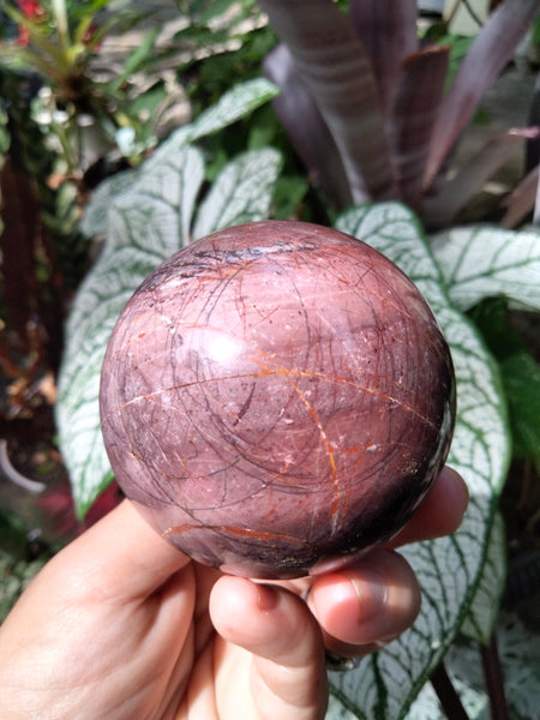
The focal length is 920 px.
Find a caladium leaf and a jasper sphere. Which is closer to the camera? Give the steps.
Caladium leaf: pixel (129, 265), depth ≈ 32.9 cm
Jasper sphere: pixel (276, 399), depth ≈ 19.3 cm
Comparison: 19.3 < 32.9
Closer to the camera: jasper sphere
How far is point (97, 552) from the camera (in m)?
0.263
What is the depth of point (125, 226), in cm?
33.6
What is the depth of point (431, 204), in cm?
37.1
